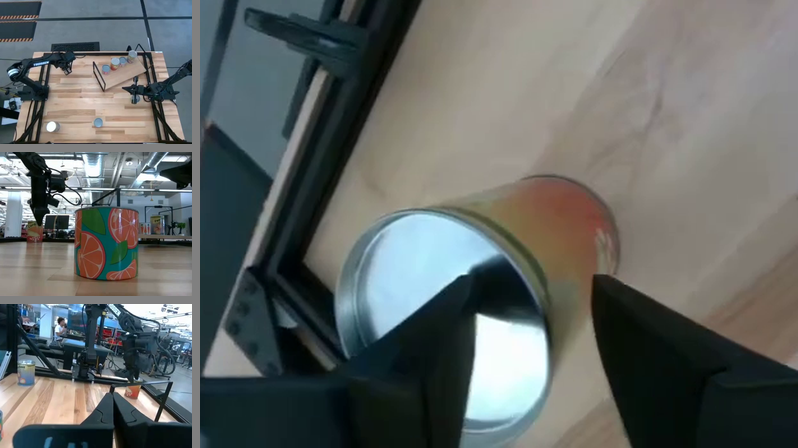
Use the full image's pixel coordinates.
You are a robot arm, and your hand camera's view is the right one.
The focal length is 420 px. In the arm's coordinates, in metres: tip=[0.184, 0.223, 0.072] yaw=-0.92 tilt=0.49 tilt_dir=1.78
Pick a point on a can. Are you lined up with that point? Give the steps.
Can: at (508, 361)
Where the gripper would land: (533, 294)
Offset right in the picture ≈ -0.005 m
Offset up in the picture ≈ -0.019 m
Picture right, in the arm's axes = (cos(yaw), sin(yaw)) = (cos(-0.92), sin(-0.92)) = (0.606, -0.796)
Picture up, in the arm's axes = (-sin(yaw), cos(yaw)) = (0.796, 0.606)
Move = offset right * picture right + offset up * picture up = -0.005 * (0.606, -0.796) + (-0.019) * (0.796, 0.606) = (-0.018, -0.008) m
New position = tip + move = (0.184, 0.223) + (-0.018, -0.008) = (0.166, 0.215) m
Distance to move = sqrt((-0.018)^2 + (-0.008)^2) = 0.01970 m
Lined up (within 0.02 m)? 0.01970 < 0.02, so yes
